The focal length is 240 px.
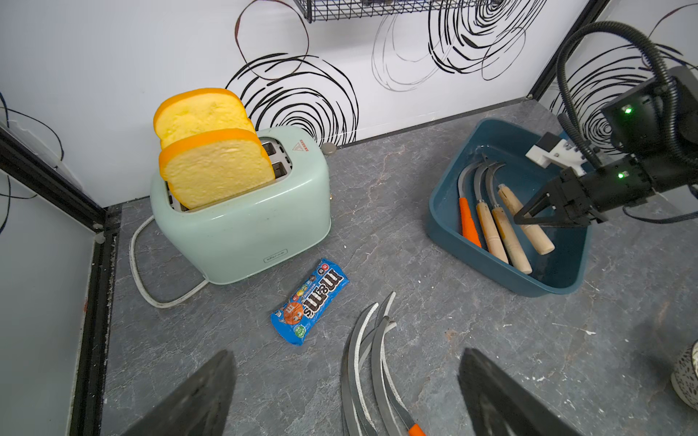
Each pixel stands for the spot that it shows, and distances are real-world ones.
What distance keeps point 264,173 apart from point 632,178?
466 mm

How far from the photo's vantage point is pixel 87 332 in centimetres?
39.6

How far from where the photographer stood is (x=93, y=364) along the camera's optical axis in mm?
370

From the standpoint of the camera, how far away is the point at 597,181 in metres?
0.33

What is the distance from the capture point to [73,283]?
16.23 inches

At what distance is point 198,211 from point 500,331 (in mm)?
461

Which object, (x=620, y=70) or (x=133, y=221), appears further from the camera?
(x=620, y=70)

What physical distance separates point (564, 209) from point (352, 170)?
0.37 metres

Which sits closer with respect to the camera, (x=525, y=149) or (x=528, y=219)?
(x=528, y=219)

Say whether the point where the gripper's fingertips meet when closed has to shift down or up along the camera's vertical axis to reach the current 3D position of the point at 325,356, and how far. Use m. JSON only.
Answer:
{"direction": "down", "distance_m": 0.136}

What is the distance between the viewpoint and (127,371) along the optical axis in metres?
0.33

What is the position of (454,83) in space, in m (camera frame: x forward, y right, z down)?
(0.632, 0.280, -0.331)

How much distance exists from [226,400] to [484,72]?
2.648 ft

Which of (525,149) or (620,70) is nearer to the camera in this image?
(525,149)

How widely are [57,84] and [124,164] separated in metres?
0.14

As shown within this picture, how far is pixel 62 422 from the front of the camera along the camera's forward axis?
332mm

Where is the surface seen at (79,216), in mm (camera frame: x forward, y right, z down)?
(452, -496, -7)

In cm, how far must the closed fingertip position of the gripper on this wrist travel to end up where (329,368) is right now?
29.3

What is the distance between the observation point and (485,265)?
1.299 feet

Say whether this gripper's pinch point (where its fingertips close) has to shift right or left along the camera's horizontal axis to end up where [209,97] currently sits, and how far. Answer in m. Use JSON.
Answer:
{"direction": "left", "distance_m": 0.151}

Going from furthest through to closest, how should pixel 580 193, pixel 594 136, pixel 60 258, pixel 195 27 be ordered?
pixel 594 136, pixel 60 258, pixel 195 27, pixel 580 193

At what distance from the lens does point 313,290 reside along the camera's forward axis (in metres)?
0.39

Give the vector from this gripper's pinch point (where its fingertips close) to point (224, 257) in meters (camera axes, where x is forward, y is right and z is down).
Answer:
(0.235, -0.165, -0.003)

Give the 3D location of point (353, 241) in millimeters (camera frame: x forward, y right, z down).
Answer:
(457, 13, 37)

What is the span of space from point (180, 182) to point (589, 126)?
97.9 cm

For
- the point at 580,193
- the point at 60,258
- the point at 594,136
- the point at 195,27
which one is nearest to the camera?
the point at 580,193

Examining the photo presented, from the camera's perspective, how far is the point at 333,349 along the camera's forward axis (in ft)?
1.18
